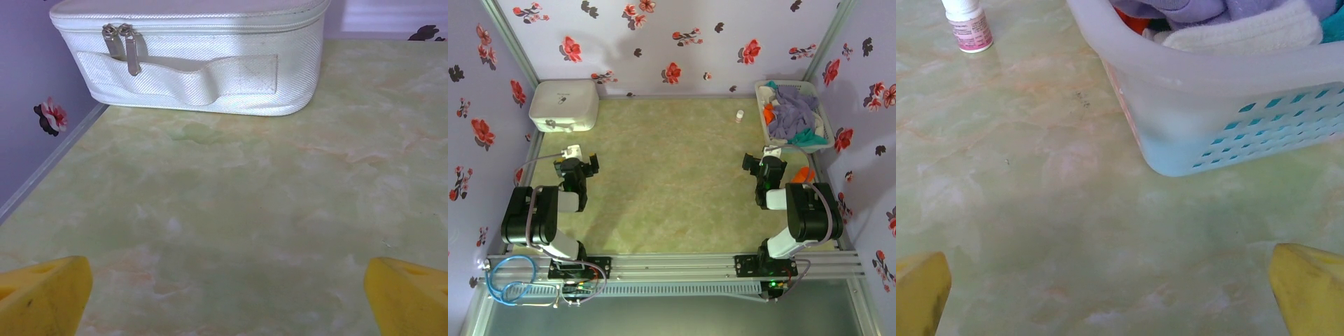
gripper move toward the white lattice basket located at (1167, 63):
right by 0.6 inches, up by 2.1 inches, forward by 0.8 inches
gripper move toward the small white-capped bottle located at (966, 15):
left by 4.2 inches, up by 2.2 inches, forward by 7.6 inches
